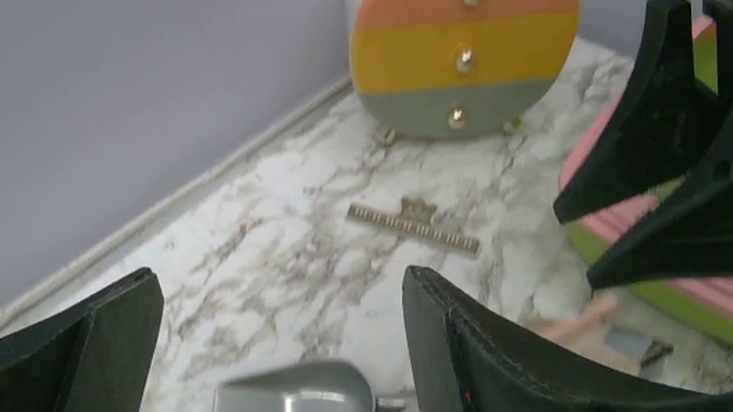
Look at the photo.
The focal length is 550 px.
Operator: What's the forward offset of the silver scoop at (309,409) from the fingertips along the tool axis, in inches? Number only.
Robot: 4
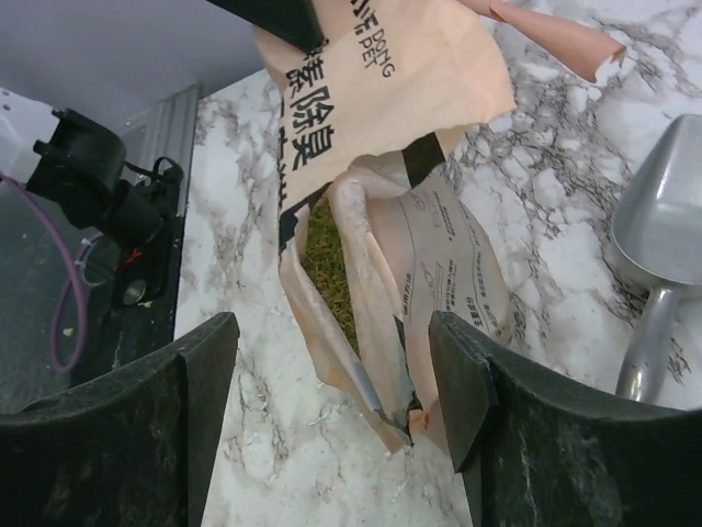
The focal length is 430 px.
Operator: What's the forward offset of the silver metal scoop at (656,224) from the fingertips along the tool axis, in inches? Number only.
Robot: 5
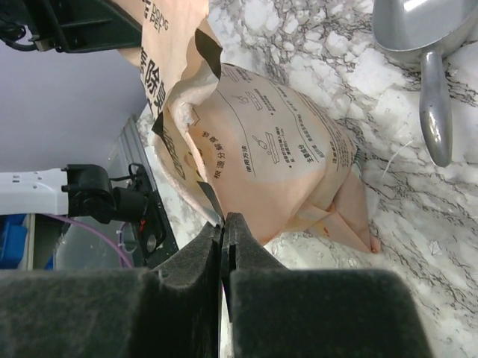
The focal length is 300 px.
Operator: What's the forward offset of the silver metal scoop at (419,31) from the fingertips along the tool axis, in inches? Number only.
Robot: 8
